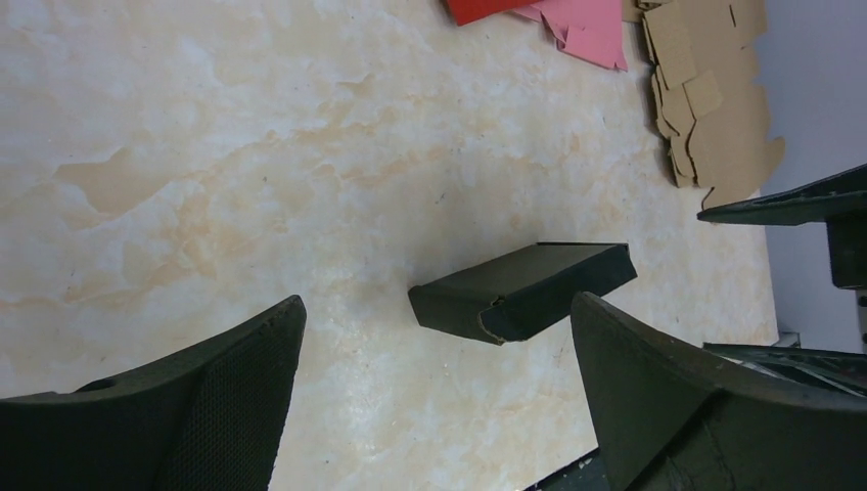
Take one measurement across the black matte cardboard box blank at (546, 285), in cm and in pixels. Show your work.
Actual size: about 14.1 cm
Endpoints: (428, 328), (628, 256)
Size in pixels = sqrt((628 - 428)^2 + (328 - 256)^2) = 213 px
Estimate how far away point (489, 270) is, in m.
0.30
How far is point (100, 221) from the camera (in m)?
0.20
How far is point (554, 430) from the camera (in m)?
0.37
